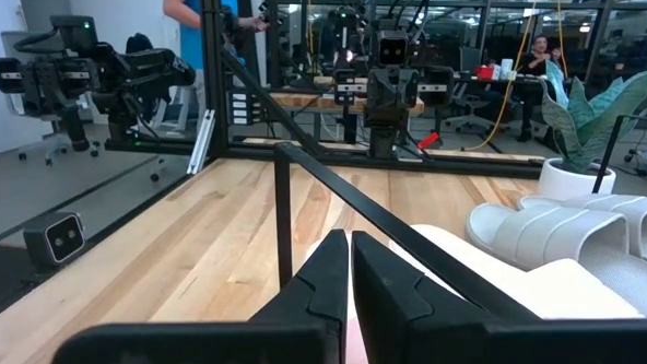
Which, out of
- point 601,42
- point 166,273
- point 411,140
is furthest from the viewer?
point 601,42

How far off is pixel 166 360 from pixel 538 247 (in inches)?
13.70

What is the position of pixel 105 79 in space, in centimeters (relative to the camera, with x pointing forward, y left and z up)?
(78.3, 48.2, 22.8)

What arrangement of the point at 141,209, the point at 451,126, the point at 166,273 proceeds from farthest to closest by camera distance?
the point at 451,126, the point at 141,209, the point at 166,273

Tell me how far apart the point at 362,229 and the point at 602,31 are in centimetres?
503.6

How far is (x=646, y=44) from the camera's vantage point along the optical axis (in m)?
3.826

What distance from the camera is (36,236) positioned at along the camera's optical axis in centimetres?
36.7

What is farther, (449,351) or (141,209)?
(141,209)

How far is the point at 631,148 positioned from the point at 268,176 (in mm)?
4948

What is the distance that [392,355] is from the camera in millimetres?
71

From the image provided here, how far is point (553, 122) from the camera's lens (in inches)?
21.84

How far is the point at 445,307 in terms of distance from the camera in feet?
0.207

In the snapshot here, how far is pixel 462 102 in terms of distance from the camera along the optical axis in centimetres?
497.5

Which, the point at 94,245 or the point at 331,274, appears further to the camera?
the point at 94,245

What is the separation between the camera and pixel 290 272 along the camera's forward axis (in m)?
0.280

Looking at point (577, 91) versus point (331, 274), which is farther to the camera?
point (577, 91)

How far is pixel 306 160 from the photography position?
20.2cm

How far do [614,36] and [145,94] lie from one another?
505.9 centimetres

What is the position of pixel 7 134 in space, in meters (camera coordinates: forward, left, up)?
(3.072, 2.756, 0.410)

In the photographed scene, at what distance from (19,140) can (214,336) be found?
4163 millimetres

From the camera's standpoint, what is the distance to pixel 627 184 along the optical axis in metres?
3.162

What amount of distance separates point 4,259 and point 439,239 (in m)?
0.477

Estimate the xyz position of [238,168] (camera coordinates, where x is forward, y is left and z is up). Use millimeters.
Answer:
(734, 174, 27)
